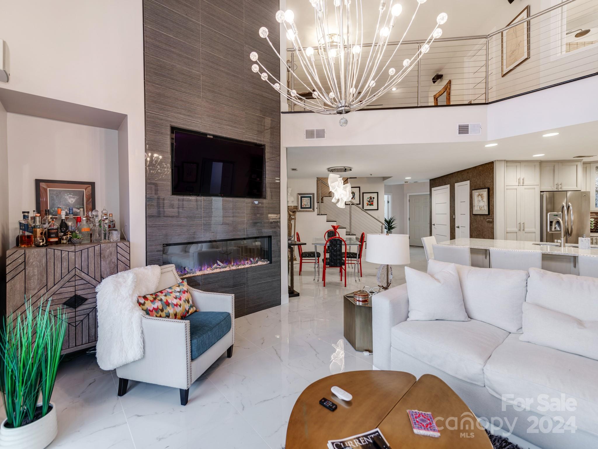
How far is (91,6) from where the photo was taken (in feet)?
8.40

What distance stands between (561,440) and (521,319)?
836 mm

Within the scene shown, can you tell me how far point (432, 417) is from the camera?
119 cm

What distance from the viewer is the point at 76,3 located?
248 centimetres

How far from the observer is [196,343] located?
2.04 meters

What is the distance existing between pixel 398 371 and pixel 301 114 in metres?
3.68

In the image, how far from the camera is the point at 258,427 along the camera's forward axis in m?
1.74

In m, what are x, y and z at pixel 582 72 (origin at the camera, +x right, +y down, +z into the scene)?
(3.91, -2.10, 3.95)

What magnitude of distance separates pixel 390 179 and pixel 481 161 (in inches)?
128

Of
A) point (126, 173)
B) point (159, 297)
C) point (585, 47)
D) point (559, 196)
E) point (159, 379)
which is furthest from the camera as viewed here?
point (559, 196)

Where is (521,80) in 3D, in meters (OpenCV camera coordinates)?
(3.71, -2.40, 4.77)

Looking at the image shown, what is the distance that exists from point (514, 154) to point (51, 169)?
22.7 feet

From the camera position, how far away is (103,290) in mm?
2066

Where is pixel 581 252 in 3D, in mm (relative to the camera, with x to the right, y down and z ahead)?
(2812, 281, 2846)

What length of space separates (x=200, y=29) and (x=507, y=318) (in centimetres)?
411

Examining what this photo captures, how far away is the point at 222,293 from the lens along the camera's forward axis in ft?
10.5

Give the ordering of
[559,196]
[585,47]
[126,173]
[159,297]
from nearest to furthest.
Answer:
[159,297] < [126,173] < [585,47] < [559,196]

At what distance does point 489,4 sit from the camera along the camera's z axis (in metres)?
4.99

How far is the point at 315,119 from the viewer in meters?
4.29

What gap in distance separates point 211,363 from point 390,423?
155 cm

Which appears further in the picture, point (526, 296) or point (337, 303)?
point (337, 303)

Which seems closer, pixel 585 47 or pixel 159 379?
pixel 159 379

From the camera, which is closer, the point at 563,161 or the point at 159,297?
the point at 159,297
